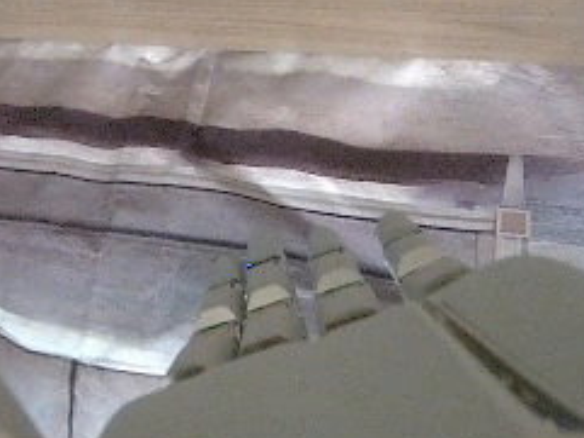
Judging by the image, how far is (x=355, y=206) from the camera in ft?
1.751

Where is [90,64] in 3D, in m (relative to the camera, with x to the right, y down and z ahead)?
(-0.221, -0.155, 0.568)

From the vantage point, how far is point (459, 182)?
0.543 meters

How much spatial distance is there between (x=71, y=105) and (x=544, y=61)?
45.4 cm

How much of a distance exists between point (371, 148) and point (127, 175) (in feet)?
0.792

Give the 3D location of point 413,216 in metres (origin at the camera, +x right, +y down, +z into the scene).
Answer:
(0.110, -0.002, 0.537)

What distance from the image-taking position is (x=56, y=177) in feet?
1.741

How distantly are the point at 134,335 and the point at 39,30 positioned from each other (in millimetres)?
316

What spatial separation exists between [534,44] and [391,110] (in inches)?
4.94

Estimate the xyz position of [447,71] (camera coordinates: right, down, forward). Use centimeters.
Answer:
(14.2, -12.9, 54.4)

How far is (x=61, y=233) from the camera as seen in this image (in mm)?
517

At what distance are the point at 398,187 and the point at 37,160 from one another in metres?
0.366

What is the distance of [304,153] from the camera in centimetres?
53.7

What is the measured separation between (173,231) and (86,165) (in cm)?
11.6

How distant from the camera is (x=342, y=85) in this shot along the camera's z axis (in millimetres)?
540

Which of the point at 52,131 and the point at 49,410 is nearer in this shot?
the point at 49,410

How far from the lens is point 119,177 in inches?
20.78

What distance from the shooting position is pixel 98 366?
0.496 m

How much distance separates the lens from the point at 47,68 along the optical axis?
57.0 cm
